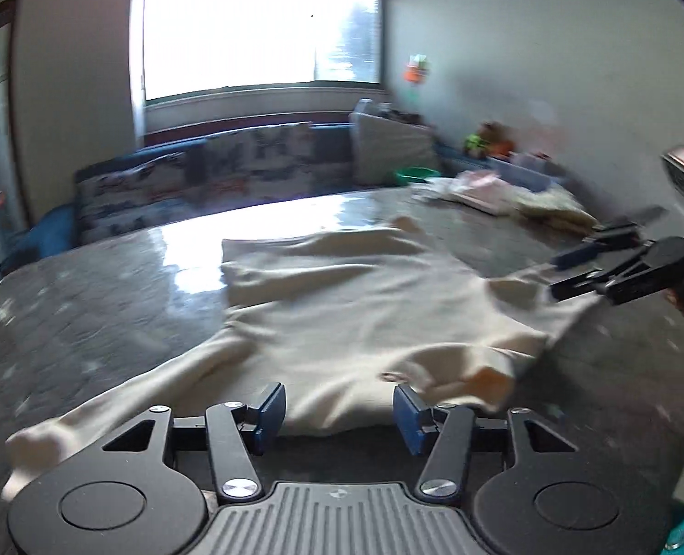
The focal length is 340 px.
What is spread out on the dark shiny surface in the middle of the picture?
A cream long-sleeved garment

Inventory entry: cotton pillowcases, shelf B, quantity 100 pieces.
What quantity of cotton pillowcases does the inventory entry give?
100 pieces

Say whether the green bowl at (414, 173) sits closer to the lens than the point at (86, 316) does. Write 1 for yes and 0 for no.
0

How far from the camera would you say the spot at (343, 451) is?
19.0 cm

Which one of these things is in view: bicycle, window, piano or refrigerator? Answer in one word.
Window

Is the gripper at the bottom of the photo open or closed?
The gripper is open.

